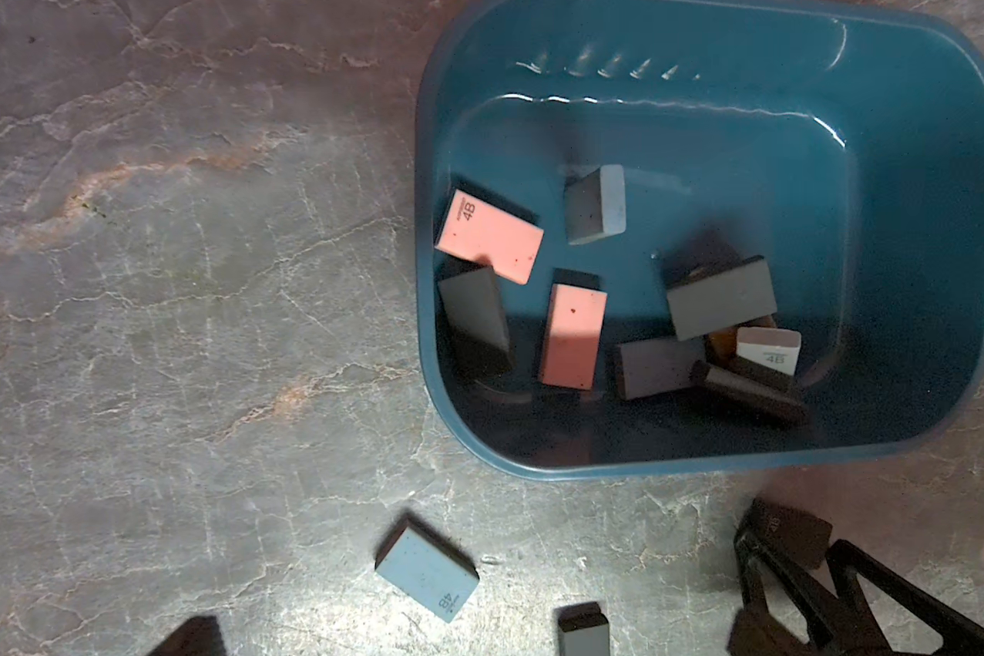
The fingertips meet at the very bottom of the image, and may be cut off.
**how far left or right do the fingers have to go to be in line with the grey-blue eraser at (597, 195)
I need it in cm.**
Just about 4.8 cm to the right.

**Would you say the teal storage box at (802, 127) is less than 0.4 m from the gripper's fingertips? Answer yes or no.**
yes

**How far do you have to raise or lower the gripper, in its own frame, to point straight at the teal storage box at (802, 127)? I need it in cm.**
For the arm to point straight at the teal storage box at (802, 127), its up/down shift in the gripper's own frame is 6.1 cm up.

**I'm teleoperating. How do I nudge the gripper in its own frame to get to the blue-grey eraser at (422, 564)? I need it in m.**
Move 0.025 m to the left, 0.106 m down and 0.110 m forward.

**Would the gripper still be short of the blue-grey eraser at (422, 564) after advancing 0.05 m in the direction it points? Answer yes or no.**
yes

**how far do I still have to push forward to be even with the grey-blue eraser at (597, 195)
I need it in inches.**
Something like 5.8 in.

